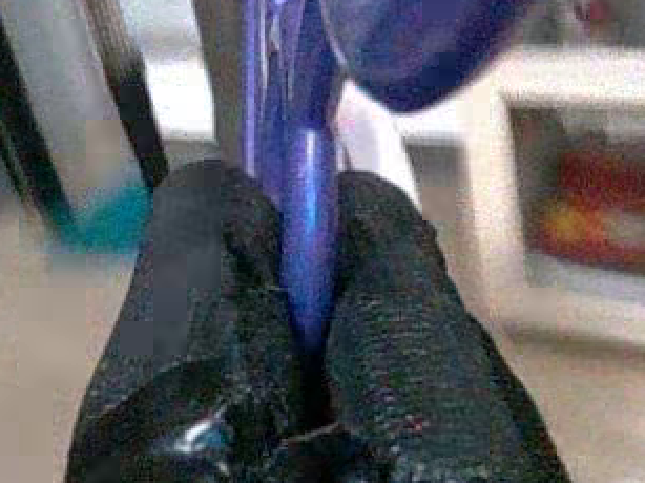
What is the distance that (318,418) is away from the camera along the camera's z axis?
69 mm

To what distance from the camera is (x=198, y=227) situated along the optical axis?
0.075m

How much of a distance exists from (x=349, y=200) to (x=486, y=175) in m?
1.085

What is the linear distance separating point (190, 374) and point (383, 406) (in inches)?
0.56

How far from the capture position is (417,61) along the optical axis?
0.202 ft

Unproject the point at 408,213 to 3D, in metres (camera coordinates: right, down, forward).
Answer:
(0.008, -0.003, 0.085)

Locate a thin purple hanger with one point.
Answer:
[284, 72]

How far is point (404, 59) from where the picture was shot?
2.43 inches

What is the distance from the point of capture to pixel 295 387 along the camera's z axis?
6.7cm

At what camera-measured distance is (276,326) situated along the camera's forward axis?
2.68 inches

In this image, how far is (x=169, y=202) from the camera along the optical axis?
8.0 centimetres

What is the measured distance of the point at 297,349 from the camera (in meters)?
0.070

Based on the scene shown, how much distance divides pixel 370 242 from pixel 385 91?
0.77 inches

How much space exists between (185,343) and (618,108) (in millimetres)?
1053

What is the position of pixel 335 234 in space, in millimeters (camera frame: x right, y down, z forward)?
(1, -1, 78)
